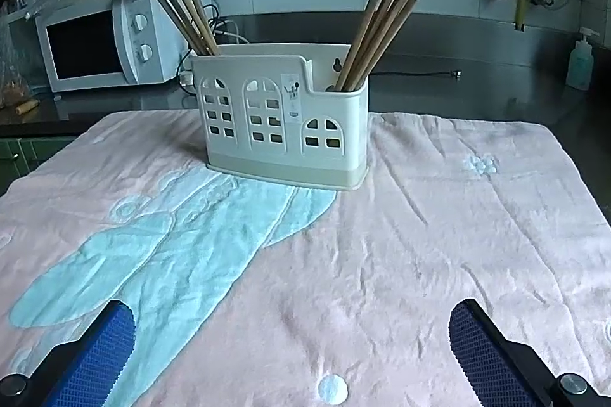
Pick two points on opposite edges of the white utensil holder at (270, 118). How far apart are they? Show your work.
Physical size ~ 15.8 cm
Edges: (280, 44), (280, 182)
Size in the image = 182 - 44 = 138 px
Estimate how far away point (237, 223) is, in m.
0.379
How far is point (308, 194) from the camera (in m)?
0.414
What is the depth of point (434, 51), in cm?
99.6
